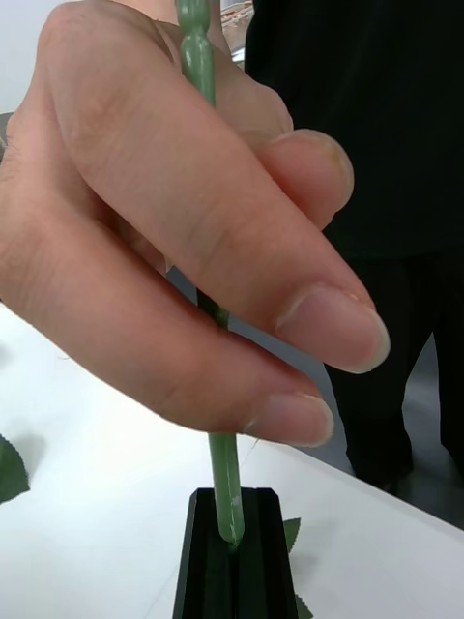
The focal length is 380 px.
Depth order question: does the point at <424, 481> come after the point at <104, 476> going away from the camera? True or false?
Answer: True
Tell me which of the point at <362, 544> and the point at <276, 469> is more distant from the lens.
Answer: The point at <276, 469>
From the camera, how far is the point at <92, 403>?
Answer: Around 55 centimetres
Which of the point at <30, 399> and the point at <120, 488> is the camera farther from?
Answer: The point at <30, 399>
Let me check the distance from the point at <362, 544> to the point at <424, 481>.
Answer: Around 73 centimetres
